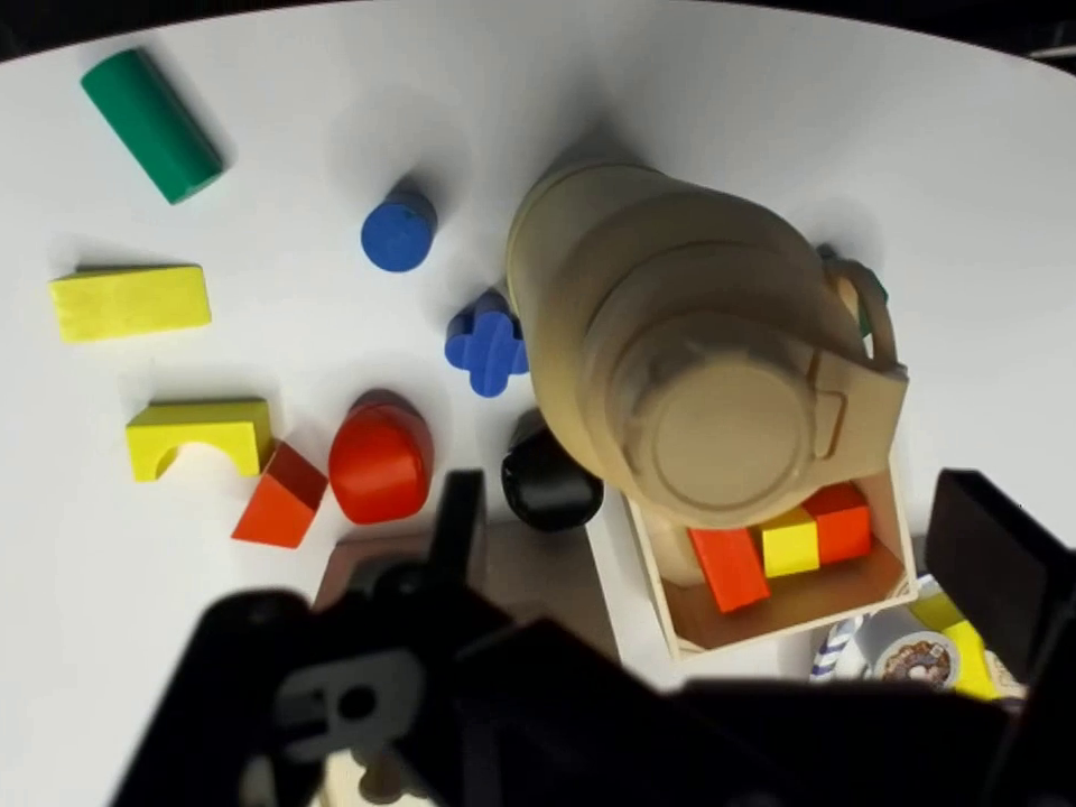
Query: Before I pick it up, is the yellow block at <112, 300> wider than 2 centimeters? (yes/no)
Result: Yes
Query: Okay, the beige bottle at <720, 399> versus the wooden box at <864, 584>: which one's closer to the camera?
Result: The beige bottle
Query: With the gripper opened to 1.4 centimeters, will the dark green block at <137, 102> fit between the fingers? (yes/no)
Result: No
